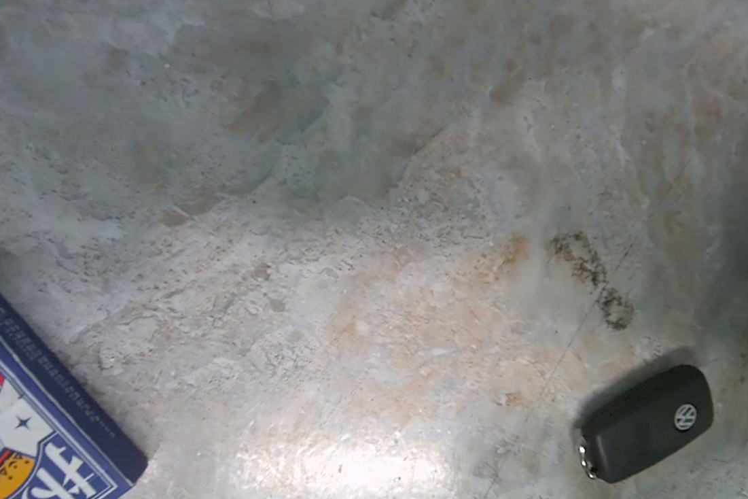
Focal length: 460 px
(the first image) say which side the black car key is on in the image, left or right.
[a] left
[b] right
b
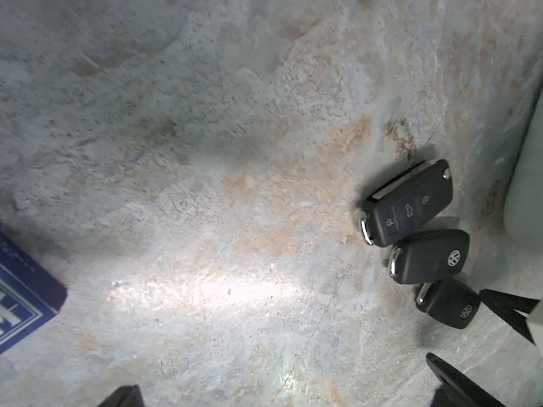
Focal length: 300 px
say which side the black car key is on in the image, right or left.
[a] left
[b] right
b
